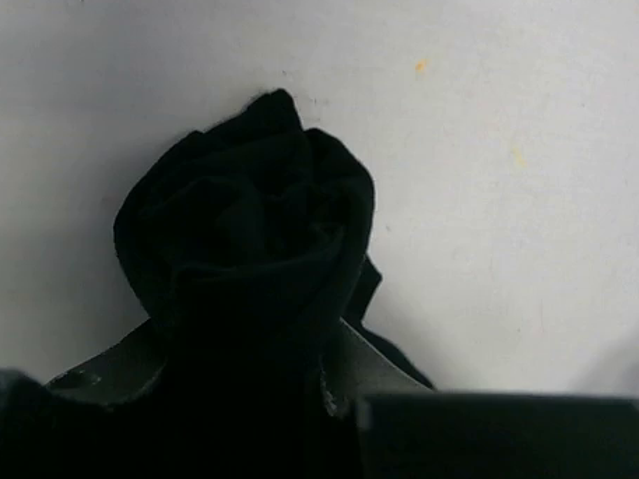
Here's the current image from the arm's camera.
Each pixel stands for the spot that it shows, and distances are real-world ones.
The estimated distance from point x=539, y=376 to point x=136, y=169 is 10 in.
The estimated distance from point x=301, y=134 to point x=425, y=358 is 5 in.
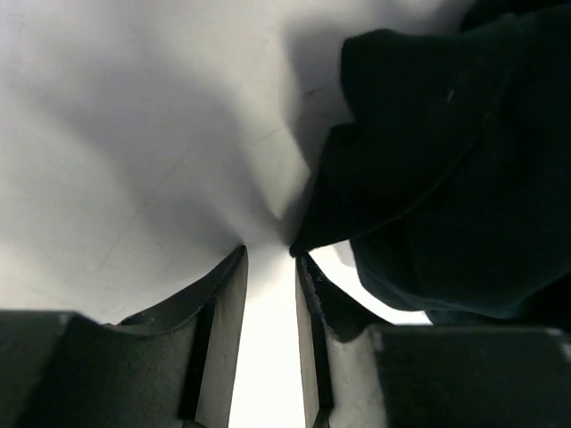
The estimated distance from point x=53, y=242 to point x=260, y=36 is 3 in.
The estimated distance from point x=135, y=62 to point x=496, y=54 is 4 in.
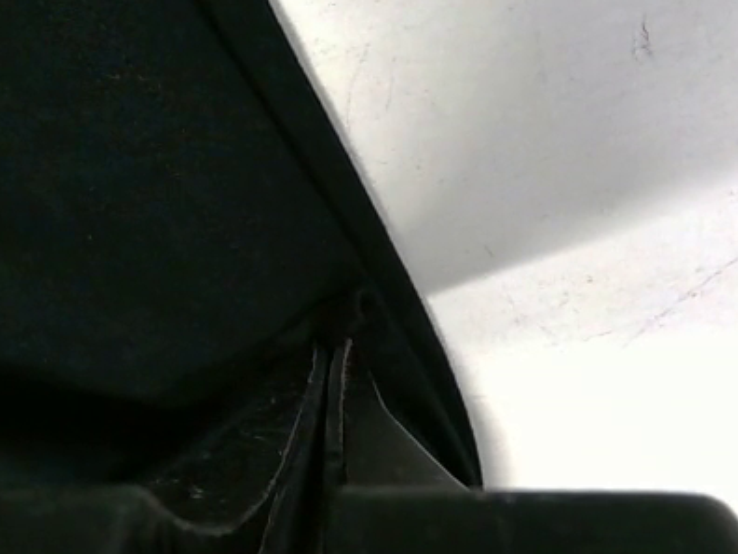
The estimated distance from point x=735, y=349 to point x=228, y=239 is 5 in.
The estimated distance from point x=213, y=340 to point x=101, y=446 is 2 in.
